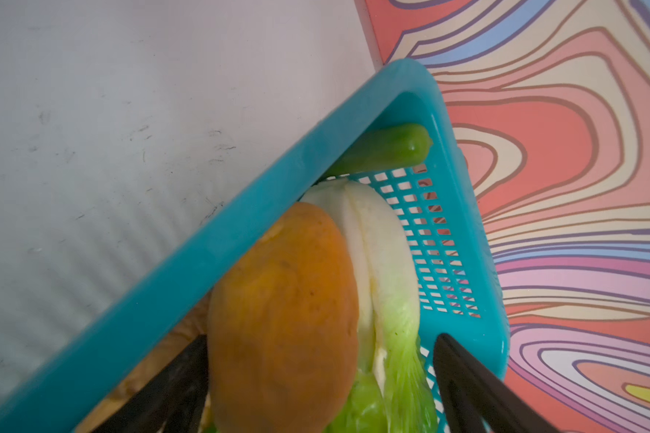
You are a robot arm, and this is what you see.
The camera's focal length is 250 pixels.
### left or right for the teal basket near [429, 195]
right

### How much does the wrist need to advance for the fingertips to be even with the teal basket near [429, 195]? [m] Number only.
0.096

